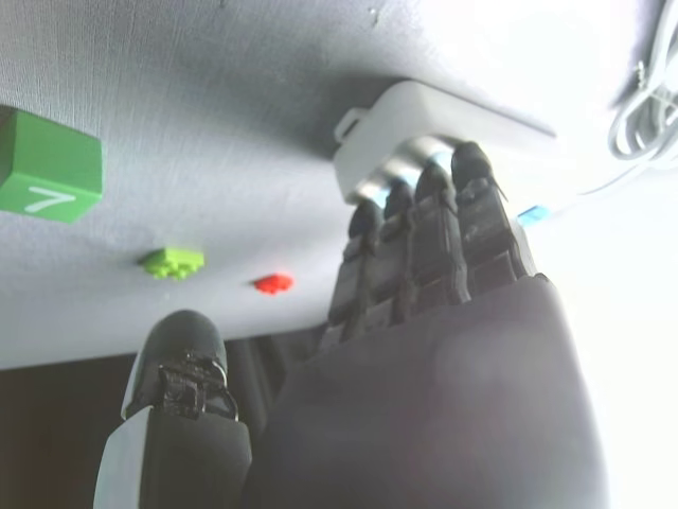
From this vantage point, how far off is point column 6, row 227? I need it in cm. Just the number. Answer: 18.0
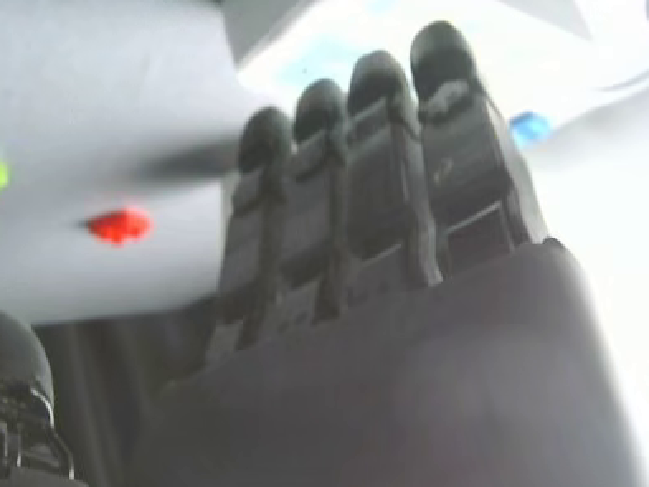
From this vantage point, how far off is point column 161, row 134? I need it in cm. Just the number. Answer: 27.2
